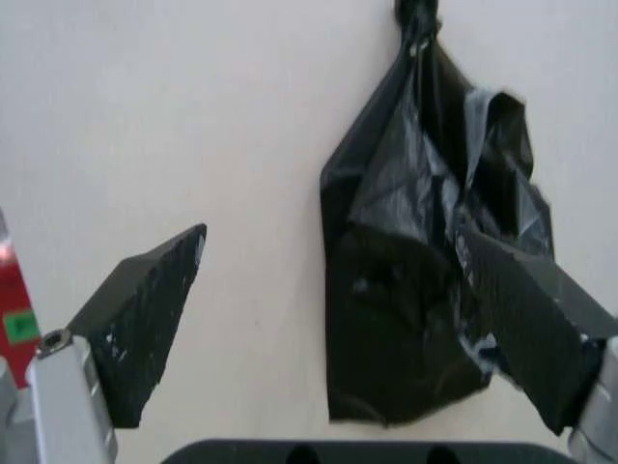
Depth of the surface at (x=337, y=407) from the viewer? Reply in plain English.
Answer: It's roughly 52.0 cm from the lens.
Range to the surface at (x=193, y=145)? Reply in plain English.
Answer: Maybe 39.2 cm.
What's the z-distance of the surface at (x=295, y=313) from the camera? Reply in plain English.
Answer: Roughly 47.8 cm.
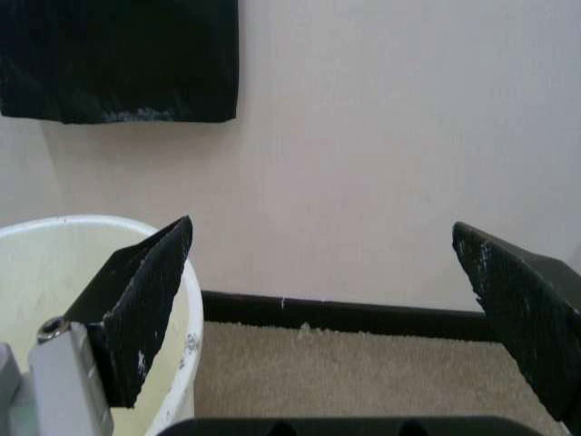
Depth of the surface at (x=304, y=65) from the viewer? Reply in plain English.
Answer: It's roughly 41.1 cm from the lens.
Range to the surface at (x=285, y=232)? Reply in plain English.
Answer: Maybe 50.8 cm.
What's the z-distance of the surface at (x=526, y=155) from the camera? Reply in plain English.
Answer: Roughly 45.3 cm.
